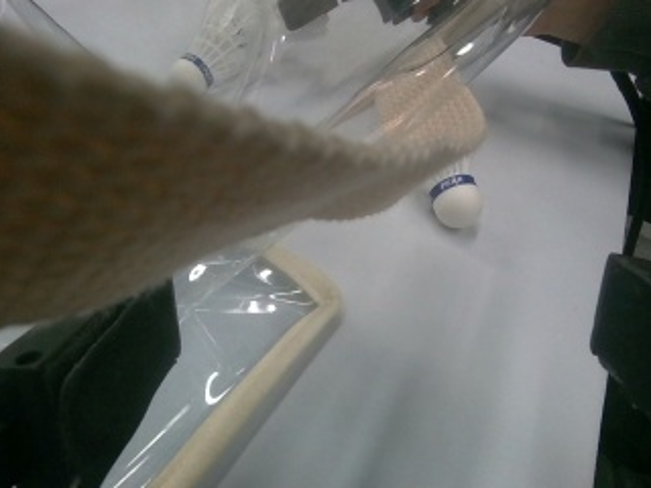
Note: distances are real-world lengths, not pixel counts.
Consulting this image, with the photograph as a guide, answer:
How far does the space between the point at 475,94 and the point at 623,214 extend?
0.17m

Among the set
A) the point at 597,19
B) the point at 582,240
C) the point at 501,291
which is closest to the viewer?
the point at 501,291

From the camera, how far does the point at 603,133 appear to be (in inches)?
14.62

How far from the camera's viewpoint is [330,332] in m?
0.18

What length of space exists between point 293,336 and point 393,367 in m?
0.04

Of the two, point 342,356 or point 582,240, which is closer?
point 342,356

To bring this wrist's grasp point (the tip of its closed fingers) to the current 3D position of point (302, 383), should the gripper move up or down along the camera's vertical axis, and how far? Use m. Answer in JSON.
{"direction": "down", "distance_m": 0.043}

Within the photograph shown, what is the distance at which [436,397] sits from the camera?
16.6 centimetres

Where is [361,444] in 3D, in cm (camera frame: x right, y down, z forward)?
(1.2, 6.8, 14.8)

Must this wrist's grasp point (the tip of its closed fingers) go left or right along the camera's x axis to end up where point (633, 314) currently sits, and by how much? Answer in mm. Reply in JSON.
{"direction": "right", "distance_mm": 41}

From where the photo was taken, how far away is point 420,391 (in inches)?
6.55

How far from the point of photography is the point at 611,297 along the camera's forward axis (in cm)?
8.1

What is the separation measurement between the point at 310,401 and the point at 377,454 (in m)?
0.03

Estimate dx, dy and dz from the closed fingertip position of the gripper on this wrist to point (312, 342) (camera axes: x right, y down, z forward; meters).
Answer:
(-0.018, 0.031, 0.058)

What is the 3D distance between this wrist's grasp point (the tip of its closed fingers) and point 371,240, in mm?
111

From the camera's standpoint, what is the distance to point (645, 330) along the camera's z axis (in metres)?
0.07

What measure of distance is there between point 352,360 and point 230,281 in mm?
59

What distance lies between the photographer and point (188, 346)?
0.524 ft

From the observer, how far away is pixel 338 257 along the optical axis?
211 millimetres

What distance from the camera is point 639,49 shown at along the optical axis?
0.29 meters

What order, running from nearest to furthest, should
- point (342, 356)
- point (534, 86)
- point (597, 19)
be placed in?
point (342, 356)
point (597, 19)
point (534, 86)

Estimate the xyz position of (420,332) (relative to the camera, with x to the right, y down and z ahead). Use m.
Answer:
(0.040, 0.038, 0.187)

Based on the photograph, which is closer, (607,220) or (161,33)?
(607,220)

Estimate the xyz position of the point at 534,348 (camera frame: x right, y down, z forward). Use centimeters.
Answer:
(9.2, 4.6, 19.0)

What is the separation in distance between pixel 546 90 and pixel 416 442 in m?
0.40

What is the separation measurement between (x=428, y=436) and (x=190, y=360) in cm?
8.8
